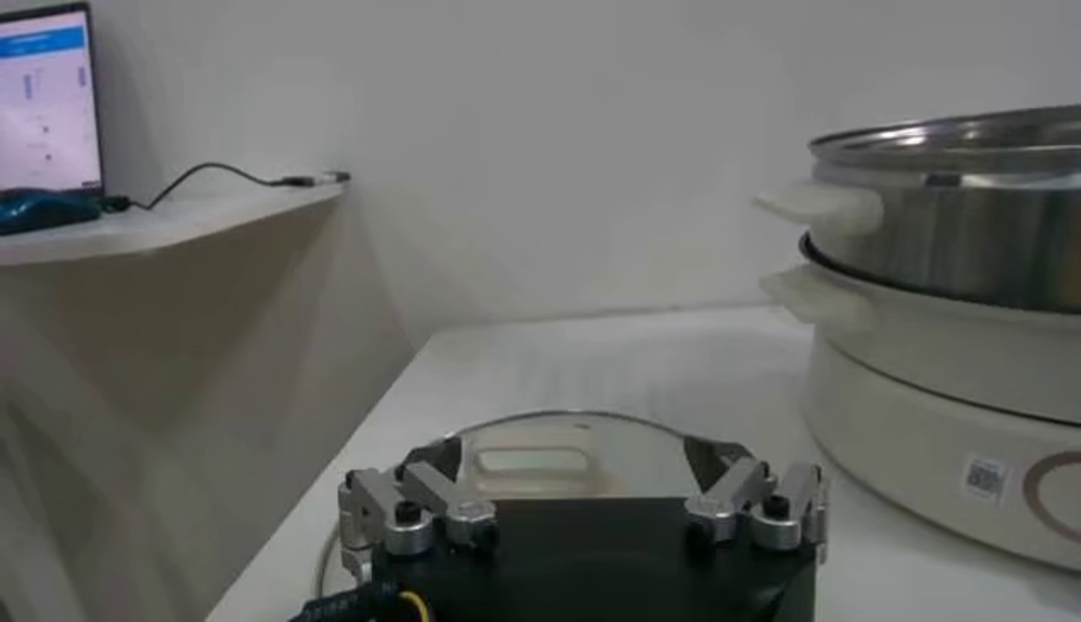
Of the two, the white handle @ (x=838, y=210) and the monitor @ (x=51, y=146), the one nearest the camera is the white handle.
The Euclidean distance from the monitor @ (x=51, y=146) to the white handle @ (x=838, y=210) measures 89.4 cm.
The maximum extent of the white handle @ (x=838, y=210) is roughly 7.7 cm.
